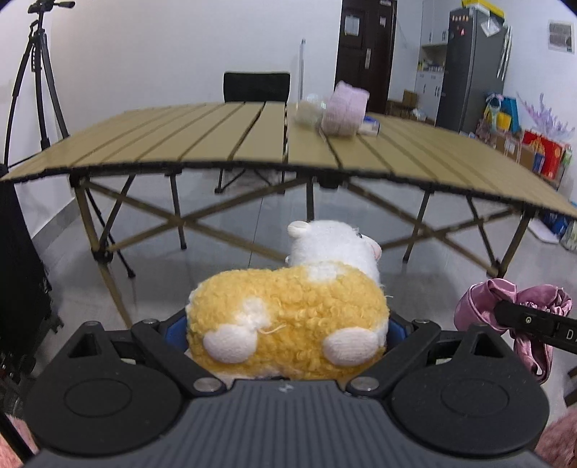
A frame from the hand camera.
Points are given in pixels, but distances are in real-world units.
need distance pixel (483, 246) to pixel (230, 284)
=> About 136.9 centimetres
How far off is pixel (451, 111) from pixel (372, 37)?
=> About 189.2 centimetres
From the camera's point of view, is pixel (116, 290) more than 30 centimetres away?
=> Yes
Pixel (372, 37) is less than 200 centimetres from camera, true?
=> No
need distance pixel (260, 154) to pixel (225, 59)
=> About 176.1 centimetres
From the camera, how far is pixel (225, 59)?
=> About 153.3 centimetres
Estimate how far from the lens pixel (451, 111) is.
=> About 229.2 centimetres
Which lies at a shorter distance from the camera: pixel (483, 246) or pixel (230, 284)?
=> Pixel (230, 284)
